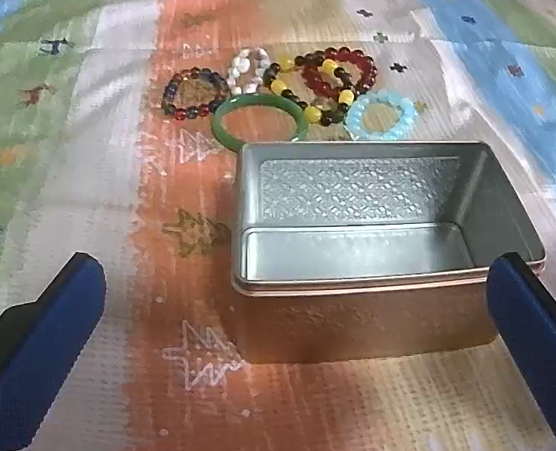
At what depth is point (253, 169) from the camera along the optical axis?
252mm

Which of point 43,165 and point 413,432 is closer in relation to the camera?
point 413,432

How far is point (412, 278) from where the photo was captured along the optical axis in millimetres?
194

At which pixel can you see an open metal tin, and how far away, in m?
[372, 236], 0.291 m

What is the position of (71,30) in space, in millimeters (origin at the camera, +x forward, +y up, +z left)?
(431, 195, 221)

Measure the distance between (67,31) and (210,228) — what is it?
299 mm

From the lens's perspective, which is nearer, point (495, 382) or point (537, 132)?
point (495, 382)

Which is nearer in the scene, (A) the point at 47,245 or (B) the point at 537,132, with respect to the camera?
(A) the point at 47,245

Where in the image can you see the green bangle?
[260, 121]

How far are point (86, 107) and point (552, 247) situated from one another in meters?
0.365

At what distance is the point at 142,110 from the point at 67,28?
17.7 cm

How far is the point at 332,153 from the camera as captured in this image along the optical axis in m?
0.252

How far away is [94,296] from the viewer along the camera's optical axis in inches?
4.26

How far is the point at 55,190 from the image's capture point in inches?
11.43

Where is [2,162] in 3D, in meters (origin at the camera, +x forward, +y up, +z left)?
(0.304, 0.037, 0.203)

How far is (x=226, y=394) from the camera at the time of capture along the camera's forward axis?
0.222 m

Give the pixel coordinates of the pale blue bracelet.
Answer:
(383,115)

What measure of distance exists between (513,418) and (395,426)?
0.063 meters

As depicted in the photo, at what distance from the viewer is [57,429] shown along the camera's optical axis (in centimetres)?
19.3

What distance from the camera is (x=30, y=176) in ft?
0.976
